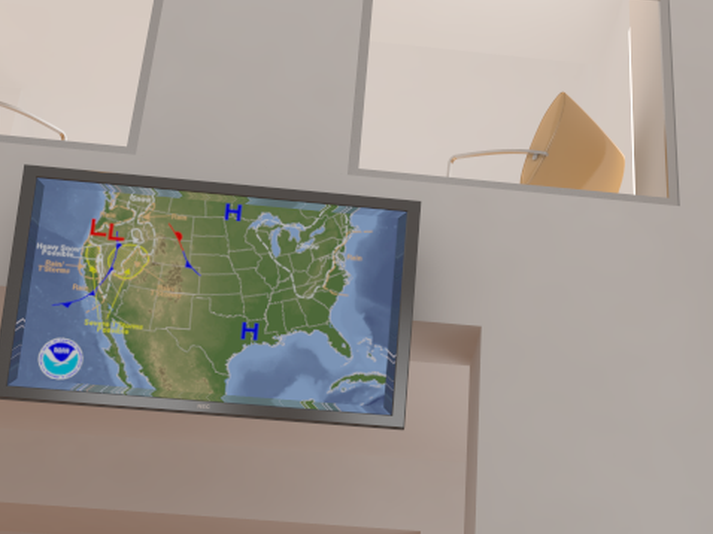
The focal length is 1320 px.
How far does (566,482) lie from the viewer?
454 centimetres

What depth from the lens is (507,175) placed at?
17.0 feet

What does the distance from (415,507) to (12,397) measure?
3009 millimetres

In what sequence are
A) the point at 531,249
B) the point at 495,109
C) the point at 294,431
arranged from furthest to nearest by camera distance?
the point at 294,431, the point at 495,109, the point at 531,249

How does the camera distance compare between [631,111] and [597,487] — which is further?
[631,111]

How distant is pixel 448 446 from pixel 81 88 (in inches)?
111

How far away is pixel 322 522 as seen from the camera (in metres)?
6.96

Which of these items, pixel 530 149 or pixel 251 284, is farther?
pixel 530 149

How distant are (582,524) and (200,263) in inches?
63.0

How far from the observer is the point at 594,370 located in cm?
475

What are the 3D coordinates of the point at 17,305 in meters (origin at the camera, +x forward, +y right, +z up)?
(4.61, -1.15, -0.13)

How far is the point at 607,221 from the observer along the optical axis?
506 centimetres

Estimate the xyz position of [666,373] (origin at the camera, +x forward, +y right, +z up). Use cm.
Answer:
(476, 113, -39)

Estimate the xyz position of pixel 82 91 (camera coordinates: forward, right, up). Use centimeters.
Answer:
(525, -105, 68)

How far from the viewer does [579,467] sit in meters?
4.57

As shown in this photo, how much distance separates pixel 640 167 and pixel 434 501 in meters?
2.57

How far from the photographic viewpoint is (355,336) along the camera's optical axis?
4.62 meters

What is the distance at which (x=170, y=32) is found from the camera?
17.7 feet

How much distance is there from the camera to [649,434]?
4639 millimetres

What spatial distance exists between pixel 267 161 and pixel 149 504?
258cm

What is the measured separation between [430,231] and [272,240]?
649 millimetres

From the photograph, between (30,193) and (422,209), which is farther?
(422,209)

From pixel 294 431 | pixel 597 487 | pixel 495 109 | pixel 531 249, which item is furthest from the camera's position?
pixel 294 431
